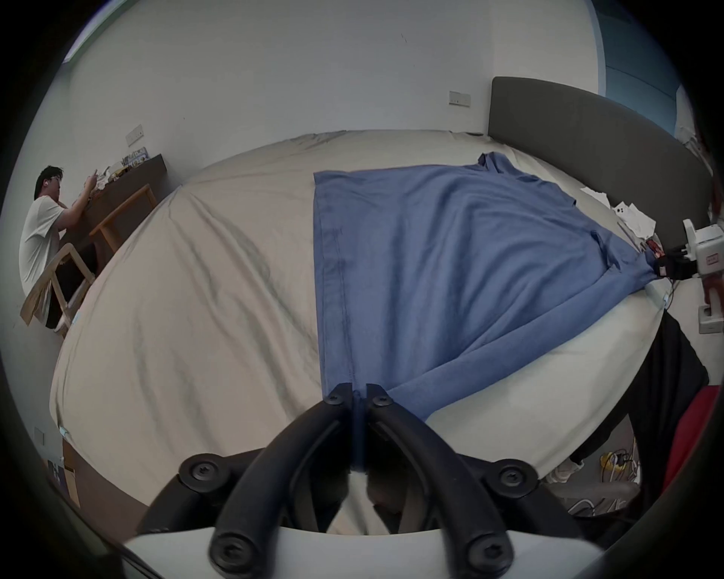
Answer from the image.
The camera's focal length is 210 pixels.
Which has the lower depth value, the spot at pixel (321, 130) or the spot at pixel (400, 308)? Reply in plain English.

Looking at the spot at pixel (321, 130) and the spot at pixel (400, 308), the camera sits closer to the spot at pixel (400, 308).

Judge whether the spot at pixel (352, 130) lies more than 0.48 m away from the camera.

yes

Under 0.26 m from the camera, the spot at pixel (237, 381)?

yes

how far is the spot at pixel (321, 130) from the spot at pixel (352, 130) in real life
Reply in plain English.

A string stretched from the spot at pixel (352, 130) to the spot at pixel (321, 130) would measure 0.189 m.

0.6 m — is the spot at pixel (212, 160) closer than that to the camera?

no

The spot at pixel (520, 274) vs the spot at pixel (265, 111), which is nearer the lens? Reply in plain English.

From the camera's viewpoint, the closer of the spot at pixel (520, 274) and the spot at pixel (265, 111) is the spot at pixel (520, 274).

